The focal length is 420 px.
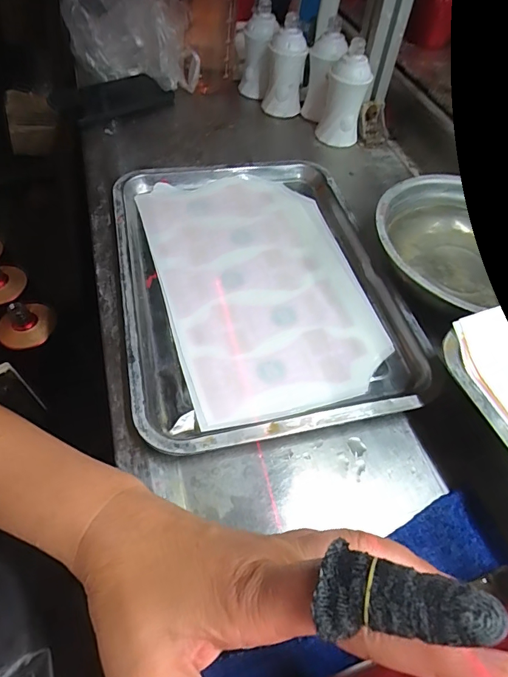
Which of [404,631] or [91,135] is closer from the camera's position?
[404,631]

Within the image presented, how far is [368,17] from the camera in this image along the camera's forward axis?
527mm

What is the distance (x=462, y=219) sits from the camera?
477mm

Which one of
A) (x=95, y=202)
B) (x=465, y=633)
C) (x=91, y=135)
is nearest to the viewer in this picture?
(x=465, y=633)

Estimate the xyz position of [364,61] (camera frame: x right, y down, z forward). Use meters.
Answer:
(0.138, -0.347, 0.522)

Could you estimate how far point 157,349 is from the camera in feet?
1.174

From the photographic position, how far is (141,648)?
15.1cm

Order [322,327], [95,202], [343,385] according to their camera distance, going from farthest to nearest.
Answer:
[95,202] > [322,327] > [343,385]

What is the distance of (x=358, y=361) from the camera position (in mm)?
371

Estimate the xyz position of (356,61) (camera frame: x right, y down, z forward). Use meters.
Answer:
(0.128, -0.345, 0.521)

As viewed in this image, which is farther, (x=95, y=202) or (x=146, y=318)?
(x=95, y=202)

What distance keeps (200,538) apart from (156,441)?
12.0 centimetres

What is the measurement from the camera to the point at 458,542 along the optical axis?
0.293 metres

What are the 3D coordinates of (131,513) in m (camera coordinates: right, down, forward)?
(-0.057, 0.082, 0.195)

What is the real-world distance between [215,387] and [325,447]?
0.099 m

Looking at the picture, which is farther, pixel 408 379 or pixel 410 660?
pixel 408 379

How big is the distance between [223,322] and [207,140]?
0.957 feet

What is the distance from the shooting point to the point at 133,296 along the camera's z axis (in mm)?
375

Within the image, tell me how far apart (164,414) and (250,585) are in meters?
0.180

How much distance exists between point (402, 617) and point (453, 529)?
8.00 inches

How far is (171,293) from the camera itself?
40.0cm

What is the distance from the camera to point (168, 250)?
1.417ft

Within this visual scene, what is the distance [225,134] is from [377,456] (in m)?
0.461
